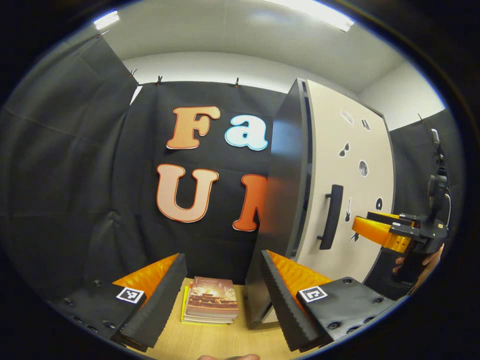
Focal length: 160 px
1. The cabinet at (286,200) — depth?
0.379m.
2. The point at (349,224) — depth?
0.289m.
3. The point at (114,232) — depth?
0.592m.
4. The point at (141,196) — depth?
0.703m.
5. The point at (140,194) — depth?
0.702m.
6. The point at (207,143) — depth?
0.736m.
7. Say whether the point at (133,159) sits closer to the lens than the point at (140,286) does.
Nope.
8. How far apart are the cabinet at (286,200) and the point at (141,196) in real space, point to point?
0.700m.
